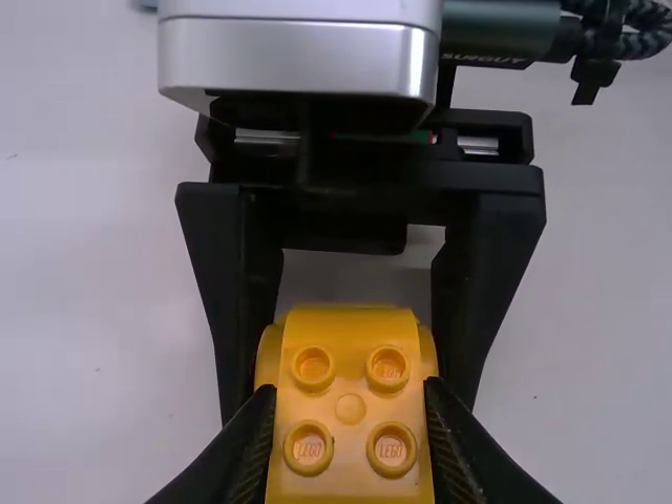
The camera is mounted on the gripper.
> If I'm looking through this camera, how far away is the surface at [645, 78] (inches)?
The depth is 10.8 inches.
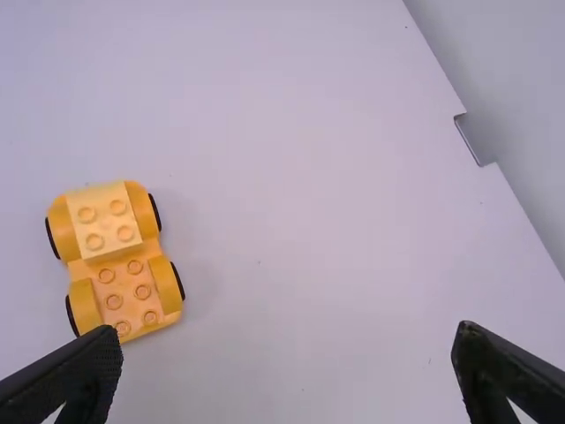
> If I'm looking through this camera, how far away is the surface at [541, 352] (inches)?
The depth is 12.6 inches.
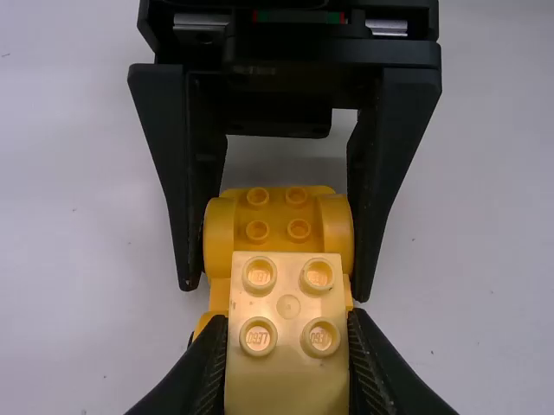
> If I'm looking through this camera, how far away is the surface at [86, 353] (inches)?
The depth is 5.0 inches.
